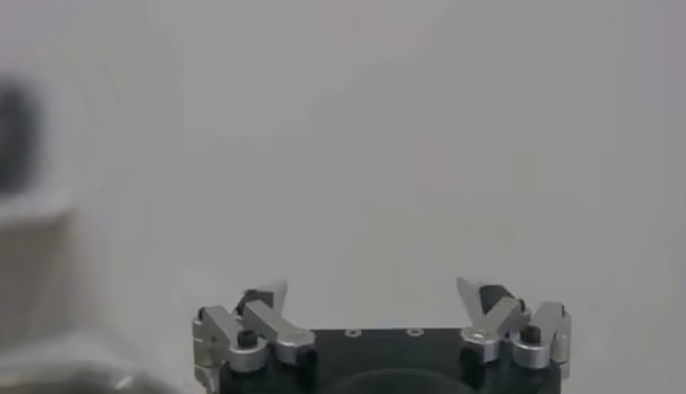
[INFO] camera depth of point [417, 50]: 46.8 cm
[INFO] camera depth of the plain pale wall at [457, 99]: 44.5 cm
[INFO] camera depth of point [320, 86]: 54.7 cm
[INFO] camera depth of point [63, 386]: 42.7 cm
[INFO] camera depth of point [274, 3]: 58.3 cm
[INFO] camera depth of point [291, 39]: 57.1 cm
